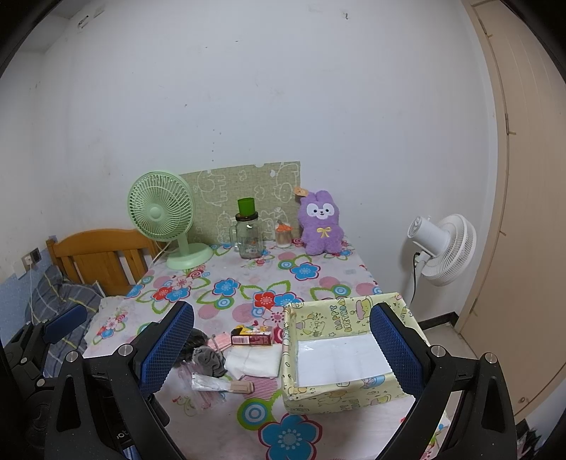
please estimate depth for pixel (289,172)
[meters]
0.725 meters
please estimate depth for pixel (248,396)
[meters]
0.273 meters
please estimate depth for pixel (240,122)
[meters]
0.647 meters
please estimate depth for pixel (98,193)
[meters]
0.700 meters
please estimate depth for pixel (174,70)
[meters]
0.537 meters
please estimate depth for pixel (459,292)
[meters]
0.990 meters
